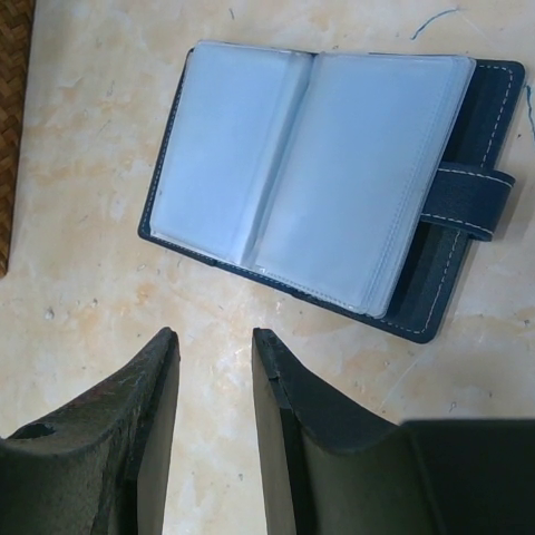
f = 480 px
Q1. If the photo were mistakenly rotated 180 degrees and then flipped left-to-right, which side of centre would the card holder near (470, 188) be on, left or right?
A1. Right.

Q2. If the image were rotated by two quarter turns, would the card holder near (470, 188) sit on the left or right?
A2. Left.

